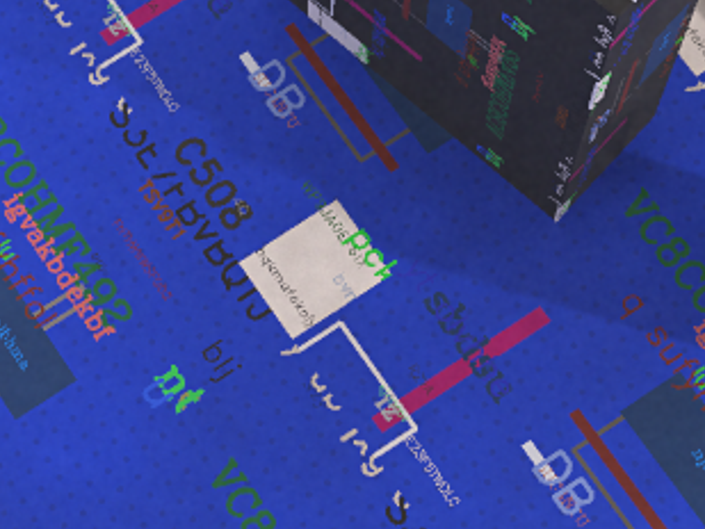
[request] As seen in the photo, which lies farther from the camera: the spot at (528,23) or the spot at (658,103)?
[reply] The spot at (658,103)
[request] Depth estimate for the spot at (566,384), please. (Unit: cm) Round it.
[reply] 93 centimeters
[request] What distance is the spot at (484,149) from the camera at? (Unit: cm) Round it.
[reply] 94 centimeters
[request] What's the distance to the spot at (427,119) from the camera position? (Unit: cm) Round it.
[reply] 96 centimeters
[request] Quick one: depth of the spot at (404,5)? (Unit: cm) Round it.
[reply] 88 centimeters
[request] Work out how far the spot at (295,286) is from the camera's viewpoint. (Unit: cm) Round it.
[reply] 94 centimeters
[request] Between the spot at (566,384) and the spot at (295,286), how far is it? (Unit: cm) Round it.
[reply] 11 centimeters
